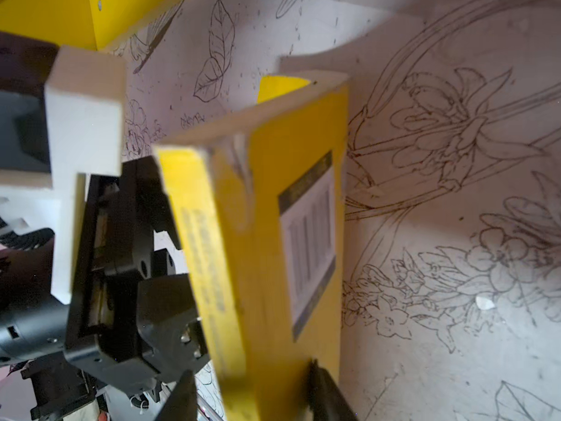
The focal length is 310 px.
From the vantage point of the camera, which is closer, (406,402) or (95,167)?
(95,167)

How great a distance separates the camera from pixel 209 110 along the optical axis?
229 mm

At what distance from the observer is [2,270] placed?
14.1 centimetres

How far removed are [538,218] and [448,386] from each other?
0.079m

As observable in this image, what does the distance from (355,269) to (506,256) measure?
0.065 metres

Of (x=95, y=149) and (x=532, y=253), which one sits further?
(x=532, y=253)

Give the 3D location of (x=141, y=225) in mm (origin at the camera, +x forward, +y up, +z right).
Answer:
(153, -7, -72)

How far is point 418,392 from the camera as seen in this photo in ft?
0.510

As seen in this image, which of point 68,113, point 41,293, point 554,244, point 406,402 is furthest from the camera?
point 406,402

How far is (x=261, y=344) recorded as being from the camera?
0.069 m

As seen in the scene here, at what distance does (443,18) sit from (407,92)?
0.026 m

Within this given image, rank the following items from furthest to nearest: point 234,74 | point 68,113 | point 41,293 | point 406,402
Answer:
1. point 234,74
2. point 406,402
3. point 41,293
4. point 68,113

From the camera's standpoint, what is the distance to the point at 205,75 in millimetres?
225

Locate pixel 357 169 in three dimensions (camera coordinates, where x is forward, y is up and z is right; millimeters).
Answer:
(155, 19, 37)

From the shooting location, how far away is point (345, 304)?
0.176 metres

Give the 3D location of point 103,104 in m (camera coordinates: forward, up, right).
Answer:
(0.084, 0.028, -0.051)

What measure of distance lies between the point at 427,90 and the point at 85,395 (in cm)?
52.6

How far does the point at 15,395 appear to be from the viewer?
1.135 feet

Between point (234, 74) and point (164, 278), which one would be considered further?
point (234, 74)

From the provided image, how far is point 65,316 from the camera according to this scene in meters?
0.135

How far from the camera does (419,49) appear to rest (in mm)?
127

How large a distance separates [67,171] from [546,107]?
0.499ft

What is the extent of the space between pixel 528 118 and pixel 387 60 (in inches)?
2.15
